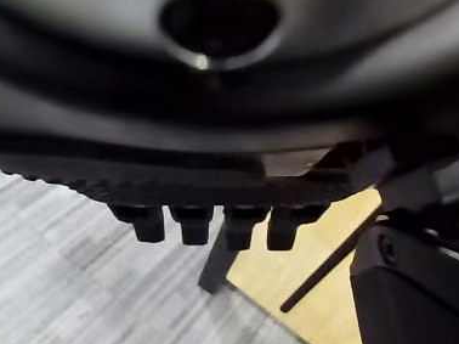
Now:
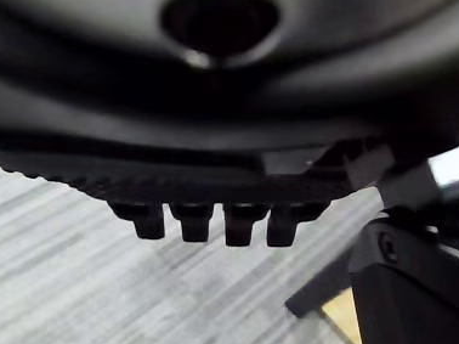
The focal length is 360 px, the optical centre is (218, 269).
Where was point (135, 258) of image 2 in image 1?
[41, 265]
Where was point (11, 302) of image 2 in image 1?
out of view
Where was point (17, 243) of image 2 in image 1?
out of view
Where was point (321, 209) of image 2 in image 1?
on the gripper
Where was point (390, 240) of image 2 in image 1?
on the gripper
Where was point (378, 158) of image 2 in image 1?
on the gripper
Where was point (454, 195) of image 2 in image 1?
on the gripper
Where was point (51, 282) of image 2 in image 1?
out of view
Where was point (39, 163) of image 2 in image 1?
on the gripper
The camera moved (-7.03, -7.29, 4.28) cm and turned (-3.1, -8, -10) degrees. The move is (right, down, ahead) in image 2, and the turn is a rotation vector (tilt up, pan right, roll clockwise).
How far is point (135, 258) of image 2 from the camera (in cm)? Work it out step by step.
Same point in image 1: (41, 265)
Lens distortion: small
Corrected for the turn = (41, 265) rotated by (3.1, 8, 10) degrees = (104, 221)
Disparity in y = 221 - 258 = -37 px
Pixels from centre = 221 - 269 = -48 px
Depth = (focal length * move down - pixels from centre * move ahead) / disparity = (360 * (-7.29) - (-48) * 4.28) / (-37) = (-2624.4 - (-205.44)) / (-37) = -2418.96 / (-37) = 65.4 cm
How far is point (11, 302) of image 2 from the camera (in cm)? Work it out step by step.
Same point in image 1: out of view, so can't triangulate
Estimated depth ~ 60.6 cm
